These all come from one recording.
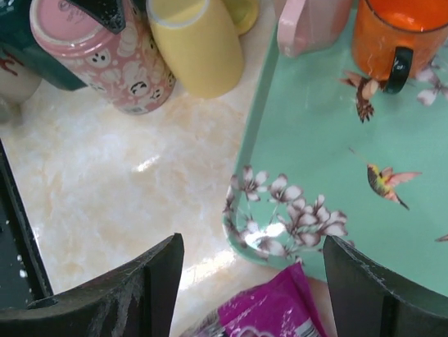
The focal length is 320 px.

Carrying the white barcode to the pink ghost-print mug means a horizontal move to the left in the frame.
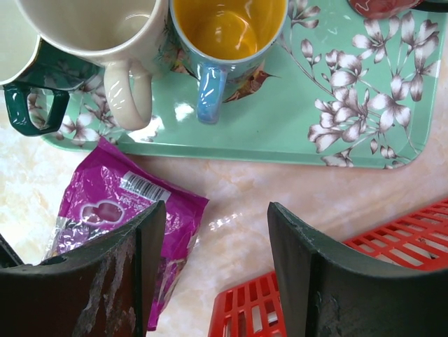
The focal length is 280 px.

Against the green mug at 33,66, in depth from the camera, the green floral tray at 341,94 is farther.
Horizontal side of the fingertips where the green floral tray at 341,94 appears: right
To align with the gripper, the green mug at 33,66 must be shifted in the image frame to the right.
